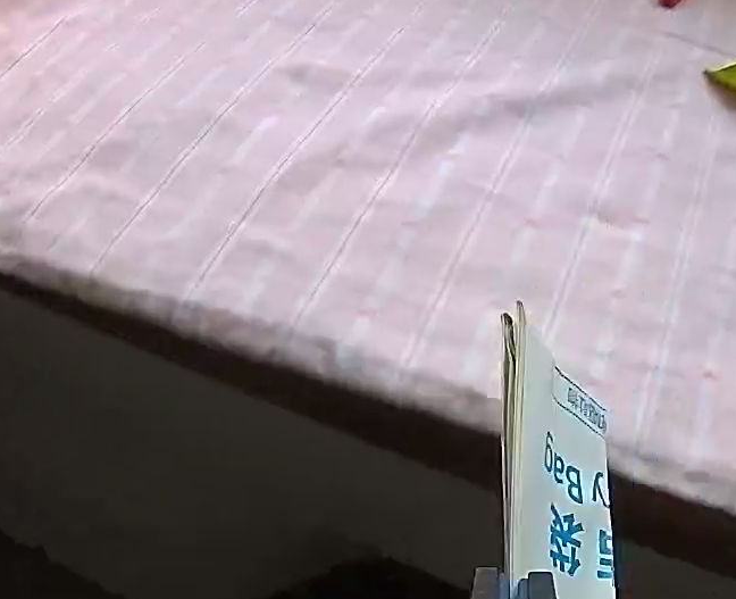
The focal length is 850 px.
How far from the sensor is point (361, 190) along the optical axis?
35.9 centimetres

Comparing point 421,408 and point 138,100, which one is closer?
point 421,408

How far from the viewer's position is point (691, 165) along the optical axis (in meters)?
0.384

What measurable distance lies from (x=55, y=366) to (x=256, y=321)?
233mm

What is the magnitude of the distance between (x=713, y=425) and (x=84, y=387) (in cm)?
35.8

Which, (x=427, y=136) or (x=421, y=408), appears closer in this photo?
(x=421, y=408)

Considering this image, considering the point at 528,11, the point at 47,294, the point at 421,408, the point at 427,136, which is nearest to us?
the point at 421,408

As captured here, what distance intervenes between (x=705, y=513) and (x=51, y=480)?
1.752 ft

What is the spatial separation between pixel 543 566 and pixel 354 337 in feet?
0.582

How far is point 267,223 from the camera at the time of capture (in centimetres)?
34.4

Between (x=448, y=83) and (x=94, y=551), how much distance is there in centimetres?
55.9

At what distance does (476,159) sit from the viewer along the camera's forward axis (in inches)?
14.76

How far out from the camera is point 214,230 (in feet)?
1.118

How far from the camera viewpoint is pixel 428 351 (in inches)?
12.08

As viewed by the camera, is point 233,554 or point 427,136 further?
point 233,554

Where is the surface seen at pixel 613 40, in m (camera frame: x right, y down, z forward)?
(0.134, -0.149, 0.453)

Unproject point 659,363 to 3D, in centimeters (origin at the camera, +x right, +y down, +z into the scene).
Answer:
(11.0, 2.3, 30.8)

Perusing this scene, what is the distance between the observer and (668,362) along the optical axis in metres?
0.308

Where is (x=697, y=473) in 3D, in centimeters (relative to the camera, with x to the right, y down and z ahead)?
(11.5, 6.0, 27.7)

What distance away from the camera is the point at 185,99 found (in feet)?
1.293

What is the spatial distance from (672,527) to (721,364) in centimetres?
6.8

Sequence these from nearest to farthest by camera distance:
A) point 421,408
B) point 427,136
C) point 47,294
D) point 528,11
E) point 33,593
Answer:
point 421,408 → point 47,294 → point 427,136 → point 528,11 → point 33,593

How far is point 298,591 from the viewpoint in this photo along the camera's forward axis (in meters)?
0.488
